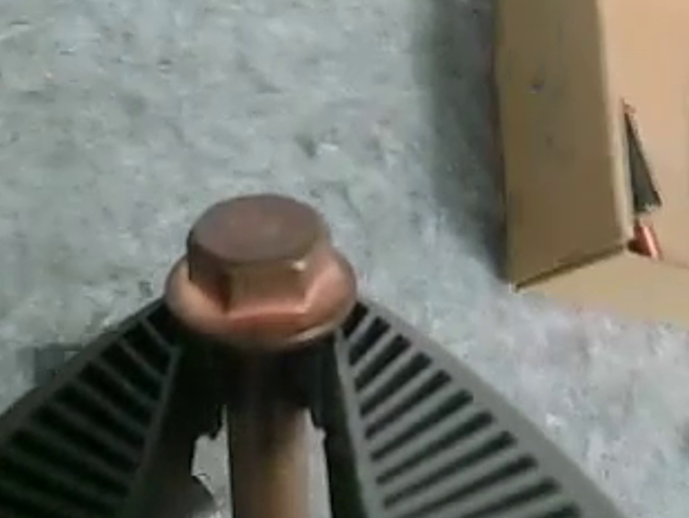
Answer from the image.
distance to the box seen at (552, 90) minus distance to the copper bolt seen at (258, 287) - 20.6 centimetres
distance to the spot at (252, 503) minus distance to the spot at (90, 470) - 2.7 centimetres
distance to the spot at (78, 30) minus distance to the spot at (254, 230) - 15.5 centimetres
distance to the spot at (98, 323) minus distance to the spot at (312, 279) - 13.8 centimetres
